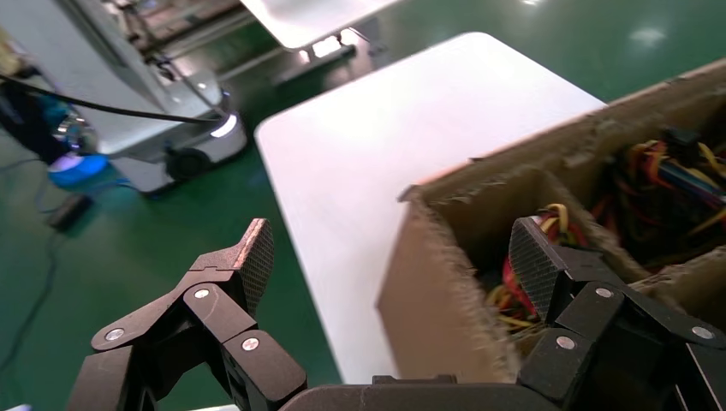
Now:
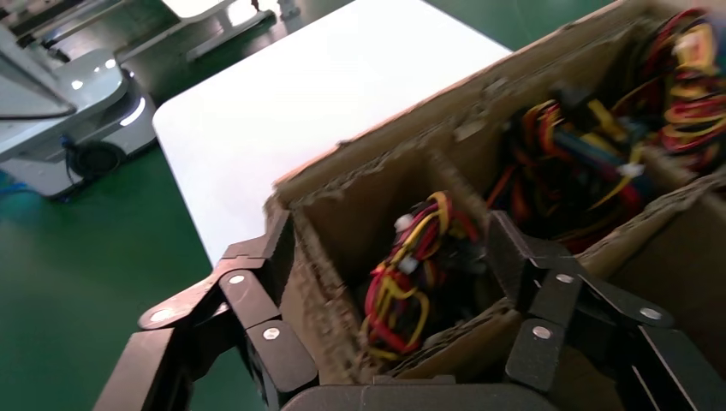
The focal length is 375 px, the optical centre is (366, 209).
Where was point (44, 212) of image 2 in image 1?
[137, 207]
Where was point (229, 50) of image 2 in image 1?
[310, 77]
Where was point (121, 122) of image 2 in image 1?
[213, 134]
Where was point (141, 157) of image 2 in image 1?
[223, 166]
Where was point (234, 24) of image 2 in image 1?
[319, 55]
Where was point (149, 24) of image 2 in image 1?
[243, 51]
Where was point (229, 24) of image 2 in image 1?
[314, 55]
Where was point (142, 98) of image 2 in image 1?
[232, 115]
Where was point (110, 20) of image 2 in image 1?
[211, 46]
